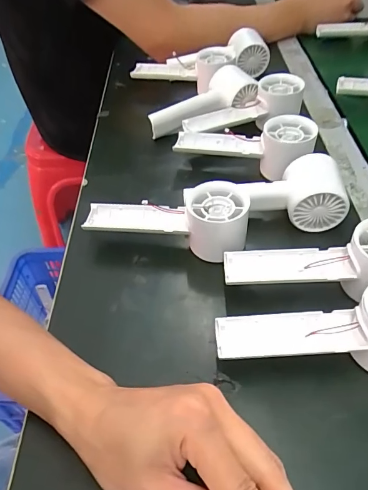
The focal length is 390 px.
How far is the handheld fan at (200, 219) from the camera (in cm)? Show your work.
Opposite edges: (91, 204), (245, 240)
Actual size ≈ 15.7 cm
Size in pixels = √((245 − 91)² + (240 − 204)²) = 158 px
Depth = focal length × actual size / size in pixels = 390 × 15.7 / 158 = 38.8 cm
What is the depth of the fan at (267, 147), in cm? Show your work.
Opposite edges: (174, 151), (318, 128)
Actual size ≈ 16.8 cm
Size in pixels = √((318 − 174)² + (151 − 128)²) = 146 px
Depth = focal length × actual size / size in pixels = 390 × 16.8 / 146 = 44.9 cm
